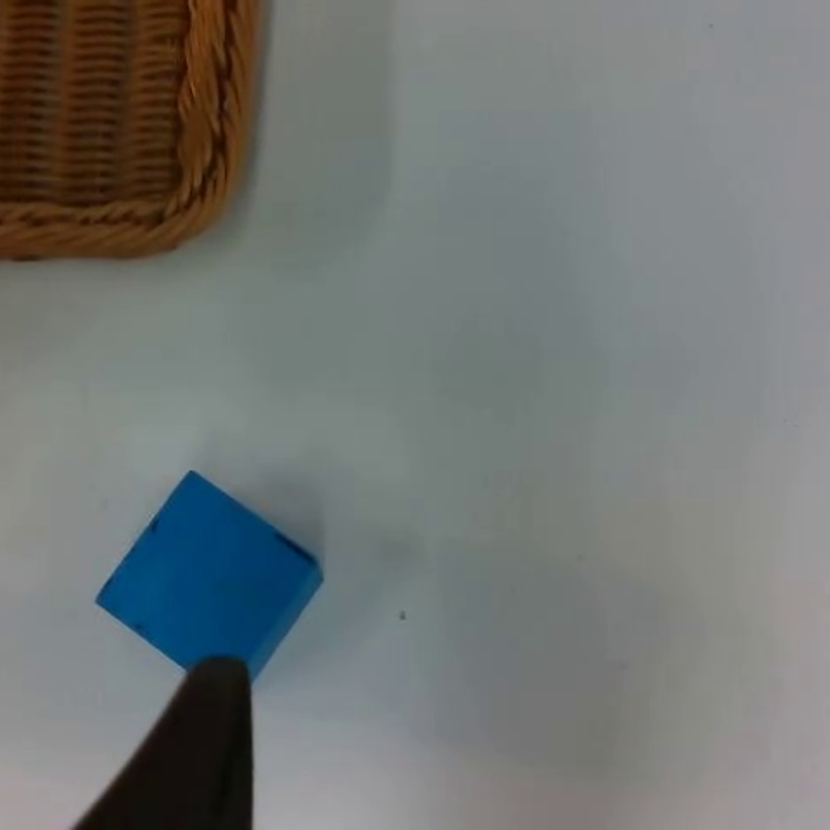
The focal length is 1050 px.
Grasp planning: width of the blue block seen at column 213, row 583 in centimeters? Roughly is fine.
approx. 5 cm

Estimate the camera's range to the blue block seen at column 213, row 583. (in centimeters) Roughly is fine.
approx. 32 cm

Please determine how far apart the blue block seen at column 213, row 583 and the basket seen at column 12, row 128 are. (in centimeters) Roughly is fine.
approx. 20 cm

